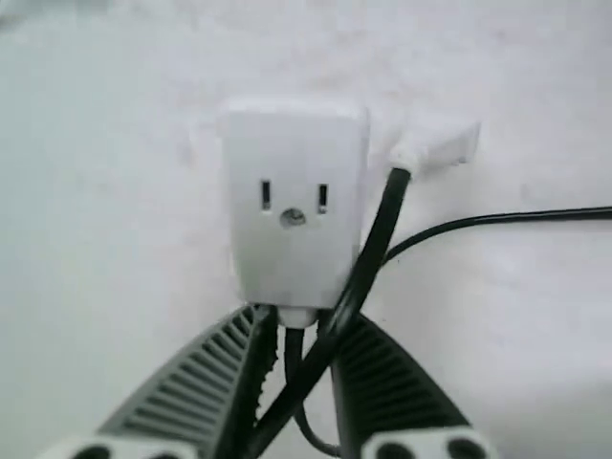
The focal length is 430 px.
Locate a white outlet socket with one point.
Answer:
(292, 201)

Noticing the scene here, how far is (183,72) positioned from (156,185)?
2.14 inches

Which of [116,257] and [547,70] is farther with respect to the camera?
[116,257]

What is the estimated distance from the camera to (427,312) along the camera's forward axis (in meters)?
0.17

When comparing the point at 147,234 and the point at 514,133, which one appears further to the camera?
the point at 147,234

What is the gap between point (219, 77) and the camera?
0.18m

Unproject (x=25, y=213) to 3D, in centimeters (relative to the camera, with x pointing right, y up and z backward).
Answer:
(-15.7, 0.6, -25.2)

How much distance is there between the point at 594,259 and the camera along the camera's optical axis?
5.67 inches

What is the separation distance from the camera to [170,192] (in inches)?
8.15

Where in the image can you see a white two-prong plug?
(435, 148)

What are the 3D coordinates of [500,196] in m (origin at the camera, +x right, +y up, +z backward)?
(0.070, 0.010, -0.151)

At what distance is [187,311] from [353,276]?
0.12 metres

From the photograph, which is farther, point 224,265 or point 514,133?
point 224,265

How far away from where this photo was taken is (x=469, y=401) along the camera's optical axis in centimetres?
17.5

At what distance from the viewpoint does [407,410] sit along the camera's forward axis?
0.11 m

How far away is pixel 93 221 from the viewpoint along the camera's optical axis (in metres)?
0.23

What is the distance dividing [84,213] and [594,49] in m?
0.23

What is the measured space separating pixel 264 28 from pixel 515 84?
93mm

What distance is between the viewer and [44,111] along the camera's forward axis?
0.23m
